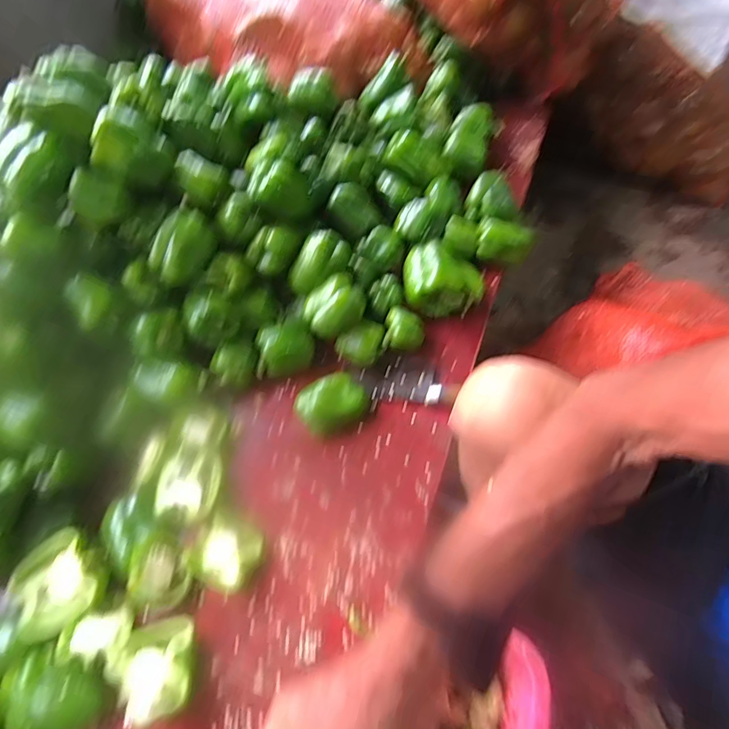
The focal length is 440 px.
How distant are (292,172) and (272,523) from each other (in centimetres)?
48.7

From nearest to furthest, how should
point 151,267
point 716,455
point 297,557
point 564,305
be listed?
point 716,455 → point 297,557 → point 151,267 → point 564,305

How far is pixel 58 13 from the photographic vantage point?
118.7cm

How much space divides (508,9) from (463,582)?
105.2 cm

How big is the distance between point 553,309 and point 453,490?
754 mm

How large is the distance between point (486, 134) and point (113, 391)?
0.860 metres

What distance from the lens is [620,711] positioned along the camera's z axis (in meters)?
0.621

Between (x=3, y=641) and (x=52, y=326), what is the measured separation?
13.48 inches

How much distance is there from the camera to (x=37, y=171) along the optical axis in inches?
20.70

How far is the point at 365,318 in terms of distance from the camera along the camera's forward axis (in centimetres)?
63.2

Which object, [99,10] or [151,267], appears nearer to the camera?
[151,267]

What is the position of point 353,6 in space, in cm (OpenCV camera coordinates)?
(-2.4, -78.1, 96.2)

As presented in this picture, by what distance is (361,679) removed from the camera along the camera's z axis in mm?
282

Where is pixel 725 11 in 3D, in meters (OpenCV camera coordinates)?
(1.255, -1.226, 1.532)

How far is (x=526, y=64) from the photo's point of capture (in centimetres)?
107.0

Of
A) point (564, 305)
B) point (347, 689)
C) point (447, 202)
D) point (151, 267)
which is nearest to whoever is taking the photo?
point (347, 689)

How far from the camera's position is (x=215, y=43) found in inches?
35.69

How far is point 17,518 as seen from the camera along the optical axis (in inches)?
19.41

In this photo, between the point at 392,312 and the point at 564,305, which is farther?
the point at 564,305

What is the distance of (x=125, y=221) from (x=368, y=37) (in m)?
0.755

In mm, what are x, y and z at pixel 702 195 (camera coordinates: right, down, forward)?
(944, -471, 1232)

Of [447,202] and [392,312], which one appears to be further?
[447,202]

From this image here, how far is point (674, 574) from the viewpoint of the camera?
39.7 centimetres
